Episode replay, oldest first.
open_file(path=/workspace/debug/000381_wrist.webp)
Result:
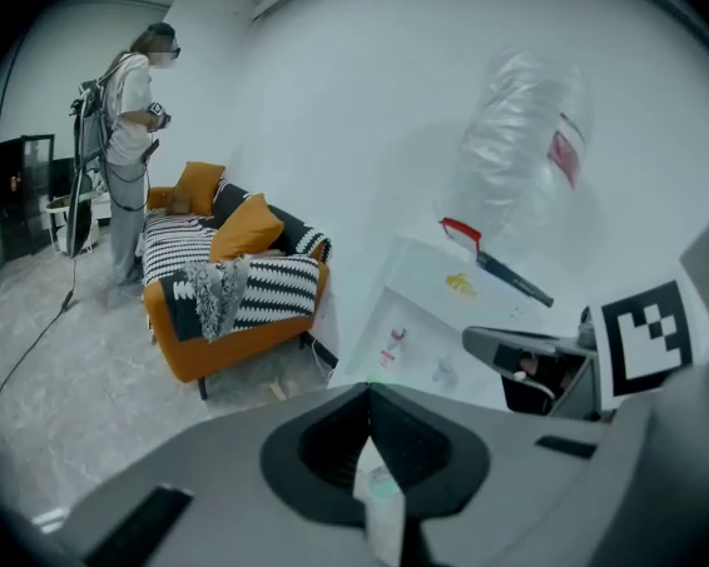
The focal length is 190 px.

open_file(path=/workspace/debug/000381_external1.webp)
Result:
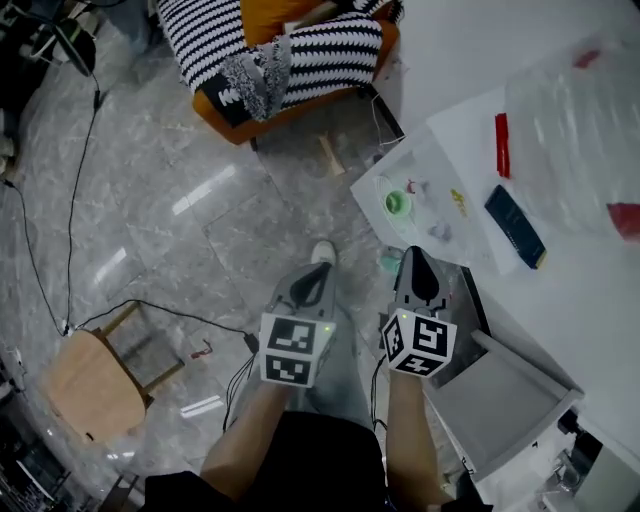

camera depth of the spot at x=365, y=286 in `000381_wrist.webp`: 763 millimetres
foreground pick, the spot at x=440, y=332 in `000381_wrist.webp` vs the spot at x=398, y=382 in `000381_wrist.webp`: the spot at x=440, y=332 in `000381_wrist.webp`
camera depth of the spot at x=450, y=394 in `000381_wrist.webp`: 336 millimetres
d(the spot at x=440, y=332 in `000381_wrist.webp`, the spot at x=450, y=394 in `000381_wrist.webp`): 153 millimetres
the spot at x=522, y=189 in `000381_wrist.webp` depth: 220 millimetres
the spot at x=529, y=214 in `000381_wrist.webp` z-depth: 231 millimetres
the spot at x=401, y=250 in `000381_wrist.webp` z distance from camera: 318 millimetres
